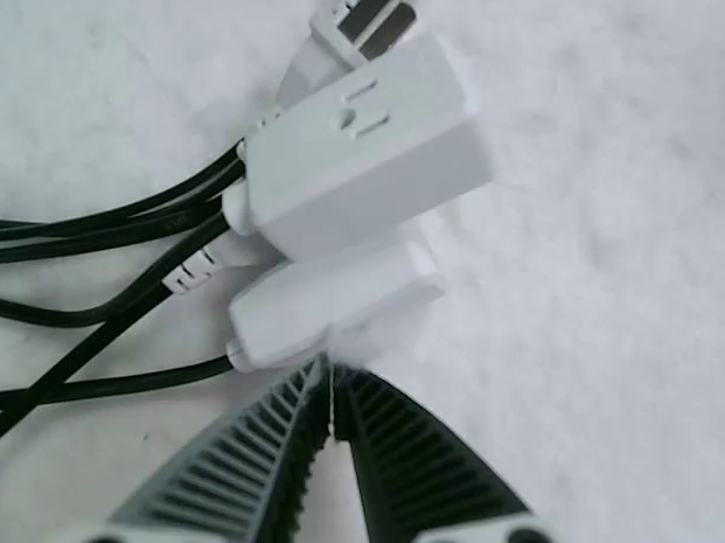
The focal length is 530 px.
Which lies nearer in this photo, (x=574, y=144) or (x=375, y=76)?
(x=375, y=76)

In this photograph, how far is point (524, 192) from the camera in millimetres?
143

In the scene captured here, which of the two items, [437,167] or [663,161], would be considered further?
[663,161]

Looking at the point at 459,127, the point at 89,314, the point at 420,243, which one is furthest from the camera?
the point at 89,314

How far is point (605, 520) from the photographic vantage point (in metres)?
0.126

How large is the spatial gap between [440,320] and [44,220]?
4.88 inches

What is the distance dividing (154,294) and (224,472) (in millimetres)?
61

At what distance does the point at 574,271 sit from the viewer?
0.451 ft

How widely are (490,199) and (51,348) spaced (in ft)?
0.437

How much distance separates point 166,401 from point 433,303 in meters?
0.079

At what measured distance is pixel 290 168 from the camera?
106mm

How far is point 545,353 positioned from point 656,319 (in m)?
0.028

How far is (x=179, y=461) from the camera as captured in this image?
0.090 m

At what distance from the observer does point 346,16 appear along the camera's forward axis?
0.387ft

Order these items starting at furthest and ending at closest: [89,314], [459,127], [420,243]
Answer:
[89,314] → [420,243] → [459,127]

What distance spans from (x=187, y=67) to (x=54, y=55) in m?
0.048

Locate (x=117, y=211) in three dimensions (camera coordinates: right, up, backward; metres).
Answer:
(-0.072, 0.018, -0.156)

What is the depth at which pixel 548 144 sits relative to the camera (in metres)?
0.145

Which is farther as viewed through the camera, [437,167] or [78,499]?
[78,499]

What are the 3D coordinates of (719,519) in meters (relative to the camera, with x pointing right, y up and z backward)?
(0.083, -0.058, -0.122)

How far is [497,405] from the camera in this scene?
5.27 inches

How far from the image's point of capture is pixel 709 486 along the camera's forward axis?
0.406 ft

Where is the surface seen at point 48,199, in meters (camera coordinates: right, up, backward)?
(-0.097, 0.022, -0.164)
